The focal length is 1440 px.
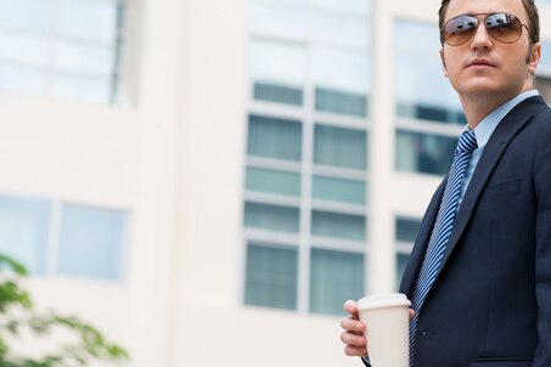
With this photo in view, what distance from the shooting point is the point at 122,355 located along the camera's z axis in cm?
1476

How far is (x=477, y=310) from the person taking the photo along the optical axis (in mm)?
3021

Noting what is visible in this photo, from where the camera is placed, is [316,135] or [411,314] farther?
[316,135]

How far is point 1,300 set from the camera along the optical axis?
14.6 metres

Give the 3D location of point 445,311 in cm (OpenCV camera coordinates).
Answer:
(36, 27, 309)

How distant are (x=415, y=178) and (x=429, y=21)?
8.97 ft

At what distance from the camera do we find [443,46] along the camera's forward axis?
3.35 m

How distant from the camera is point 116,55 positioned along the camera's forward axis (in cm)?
2265

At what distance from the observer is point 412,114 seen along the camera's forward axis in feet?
75.8

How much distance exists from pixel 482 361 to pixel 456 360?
0.21ft

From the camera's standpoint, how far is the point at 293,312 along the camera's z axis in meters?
21.9

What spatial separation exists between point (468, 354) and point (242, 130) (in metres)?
19.3

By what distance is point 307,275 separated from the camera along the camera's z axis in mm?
22223

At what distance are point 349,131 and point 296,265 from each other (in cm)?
235

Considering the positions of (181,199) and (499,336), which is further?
(181,199)

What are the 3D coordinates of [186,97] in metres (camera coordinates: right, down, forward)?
(-1.35, -1.31, 22.05)

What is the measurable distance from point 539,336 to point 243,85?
19687 mm

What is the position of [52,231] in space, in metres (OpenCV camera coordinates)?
(-3.19, 0.69, 20.79)

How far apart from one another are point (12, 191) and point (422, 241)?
58.0ft

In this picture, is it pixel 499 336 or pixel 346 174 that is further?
pixel 346 174

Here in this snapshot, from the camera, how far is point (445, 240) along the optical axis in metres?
3.20
